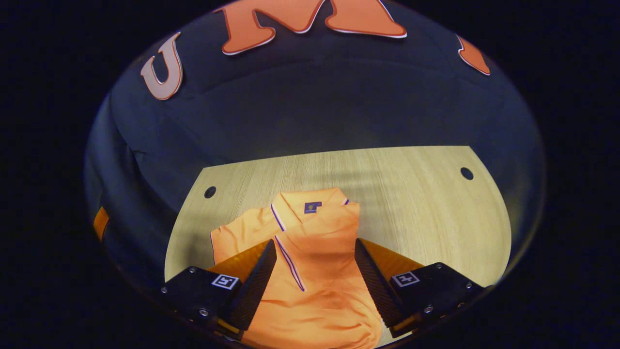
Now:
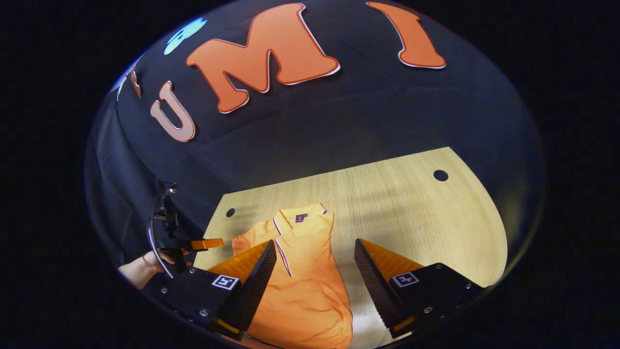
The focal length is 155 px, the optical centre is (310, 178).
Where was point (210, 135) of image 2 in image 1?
[200, 86]
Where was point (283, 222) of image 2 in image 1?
[286, 212]
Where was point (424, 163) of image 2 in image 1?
[450, 158]
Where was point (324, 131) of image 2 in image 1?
[360, 97]
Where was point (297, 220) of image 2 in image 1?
[307, 210]
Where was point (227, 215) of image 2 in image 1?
[206, 195]
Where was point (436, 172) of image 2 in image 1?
[462, 169]
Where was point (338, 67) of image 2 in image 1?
[404, 35]
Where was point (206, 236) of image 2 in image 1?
[179, 221]
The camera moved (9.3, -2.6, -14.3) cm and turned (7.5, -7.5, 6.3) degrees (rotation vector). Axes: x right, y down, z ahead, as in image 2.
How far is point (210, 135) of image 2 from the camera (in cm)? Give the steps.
In image 1: (200, 86)
Lens distortion: too large to triangulate
Depth by eye ≈ 46.6 cm
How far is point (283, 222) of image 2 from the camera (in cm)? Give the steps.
In image 1: (286, 212)
Lens distortion: too large to triangulate
Depth by eye ≈ 48.9 cm
